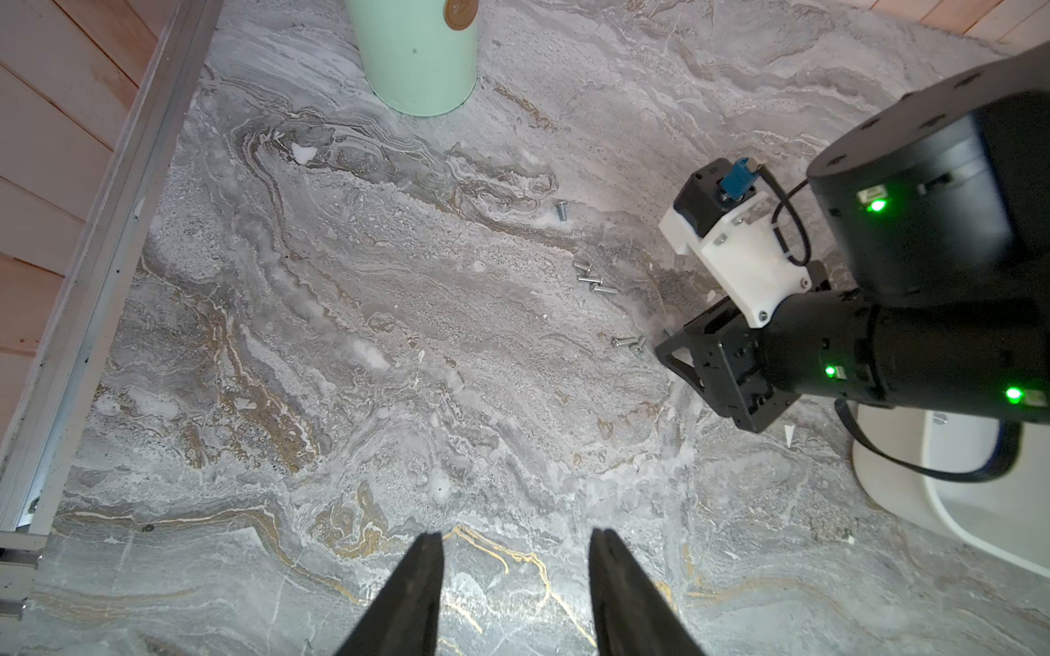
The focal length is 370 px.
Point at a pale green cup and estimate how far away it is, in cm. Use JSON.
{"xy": [417, 37], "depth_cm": 27.3}
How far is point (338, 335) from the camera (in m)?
0.295
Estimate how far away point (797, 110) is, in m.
0.391
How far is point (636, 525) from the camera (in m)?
0.292
